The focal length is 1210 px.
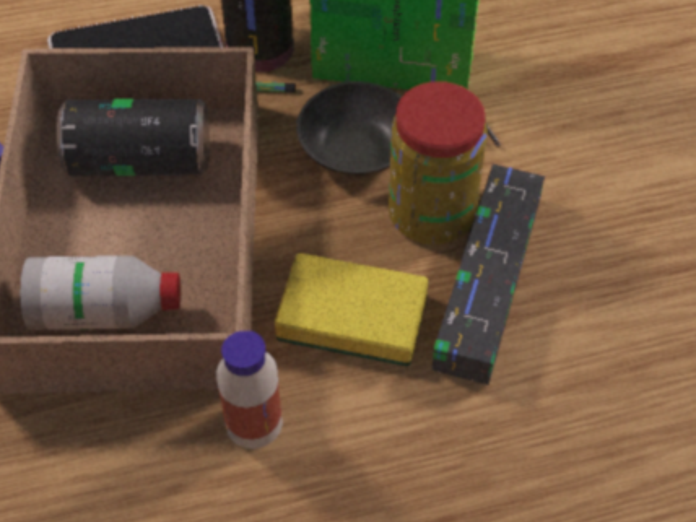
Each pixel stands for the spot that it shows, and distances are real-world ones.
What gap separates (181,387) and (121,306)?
7.9cm

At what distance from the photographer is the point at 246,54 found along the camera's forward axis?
42.09 inches

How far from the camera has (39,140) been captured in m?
1.101

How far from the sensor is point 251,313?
995mm

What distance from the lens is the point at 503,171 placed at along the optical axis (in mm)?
1040

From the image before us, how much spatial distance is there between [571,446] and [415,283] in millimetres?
180

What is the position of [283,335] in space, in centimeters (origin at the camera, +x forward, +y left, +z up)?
(97.1, 5.1, -6.0)

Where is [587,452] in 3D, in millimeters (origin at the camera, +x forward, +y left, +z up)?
(923, -185, -148)

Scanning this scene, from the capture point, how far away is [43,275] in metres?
0.947

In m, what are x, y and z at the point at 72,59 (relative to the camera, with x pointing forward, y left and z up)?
(1.072, 0.242, 0.177)

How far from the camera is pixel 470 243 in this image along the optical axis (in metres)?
0.996

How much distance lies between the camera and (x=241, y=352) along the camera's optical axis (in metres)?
0.847

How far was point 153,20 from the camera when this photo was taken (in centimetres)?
118.3

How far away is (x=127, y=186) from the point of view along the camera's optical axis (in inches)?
42.17
